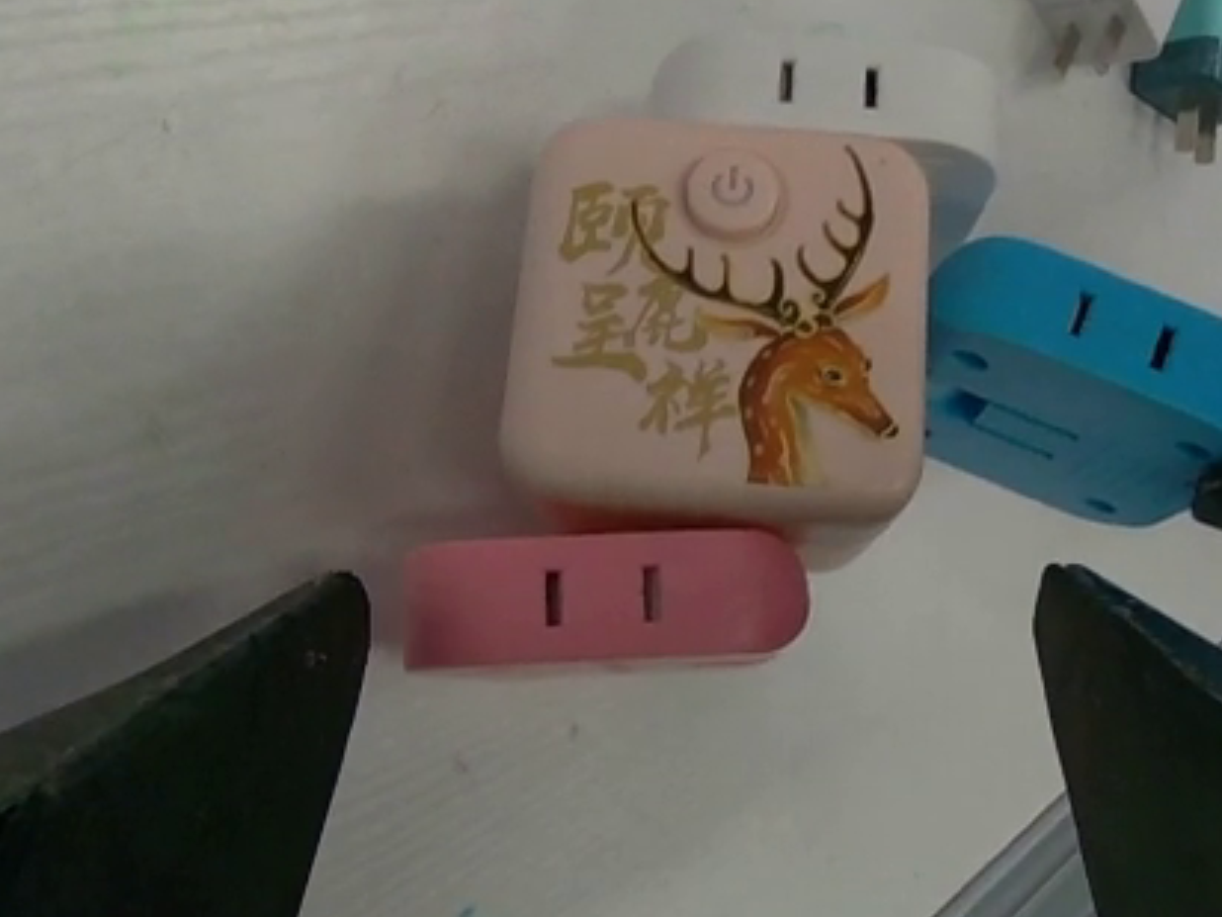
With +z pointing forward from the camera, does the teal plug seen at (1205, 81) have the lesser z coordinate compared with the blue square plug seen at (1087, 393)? no
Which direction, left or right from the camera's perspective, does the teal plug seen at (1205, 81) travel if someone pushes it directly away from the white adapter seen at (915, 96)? right
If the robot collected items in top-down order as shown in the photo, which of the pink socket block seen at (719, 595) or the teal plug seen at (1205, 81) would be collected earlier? the teal plug
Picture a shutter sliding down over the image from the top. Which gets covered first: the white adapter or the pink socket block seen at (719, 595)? the white adapter
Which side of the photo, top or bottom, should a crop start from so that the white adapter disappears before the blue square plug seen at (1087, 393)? top
